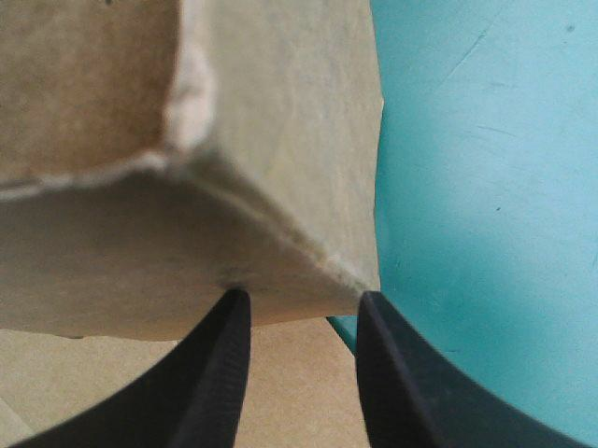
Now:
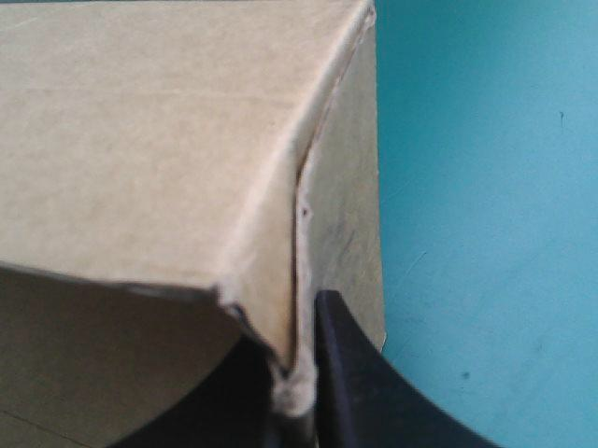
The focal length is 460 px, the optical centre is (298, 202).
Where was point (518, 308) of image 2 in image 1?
out of view
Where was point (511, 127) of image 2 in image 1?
out of view
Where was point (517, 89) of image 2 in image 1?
out of view
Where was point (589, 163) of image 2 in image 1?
out of view
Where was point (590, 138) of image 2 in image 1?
out of view
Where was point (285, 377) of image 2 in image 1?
on the gripper
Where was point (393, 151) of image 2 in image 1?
out of view
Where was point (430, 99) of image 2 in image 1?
out of view
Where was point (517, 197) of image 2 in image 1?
out of view
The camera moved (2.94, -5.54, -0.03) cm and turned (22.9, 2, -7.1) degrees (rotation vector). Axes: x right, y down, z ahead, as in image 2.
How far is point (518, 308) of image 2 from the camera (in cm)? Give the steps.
Same point in image 1: out of view, so can't triangulate
Depth by eye ≈ 23.4 cm
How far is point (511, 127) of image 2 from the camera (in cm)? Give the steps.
Same point in image 1: out of view, so can't triangulate
Depth by eye ≈ 28.2 cm
